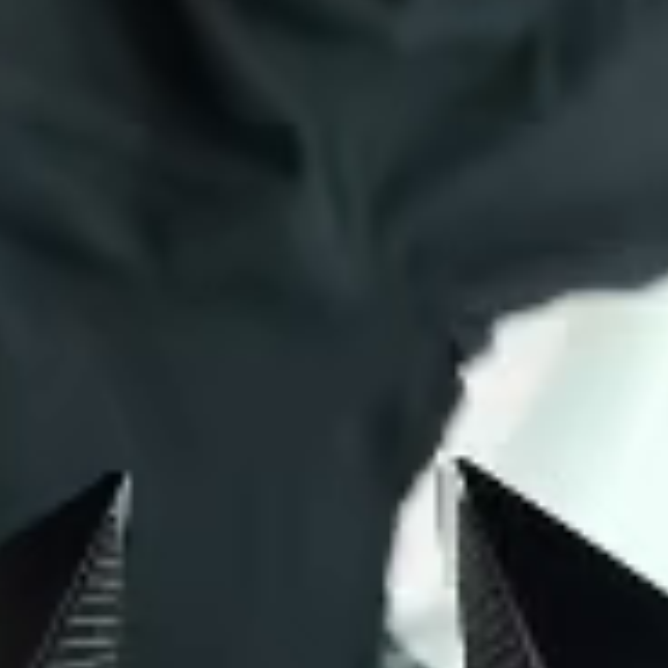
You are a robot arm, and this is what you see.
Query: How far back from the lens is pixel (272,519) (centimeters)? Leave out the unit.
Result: 37.8
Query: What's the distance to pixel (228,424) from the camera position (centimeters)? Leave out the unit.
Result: 34.8
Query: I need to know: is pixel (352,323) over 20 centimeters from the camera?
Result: Yes
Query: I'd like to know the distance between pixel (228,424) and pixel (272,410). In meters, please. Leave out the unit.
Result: 0.014
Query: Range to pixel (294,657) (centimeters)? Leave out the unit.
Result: 41.6
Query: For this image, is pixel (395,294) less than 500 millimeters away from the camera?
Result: Yes
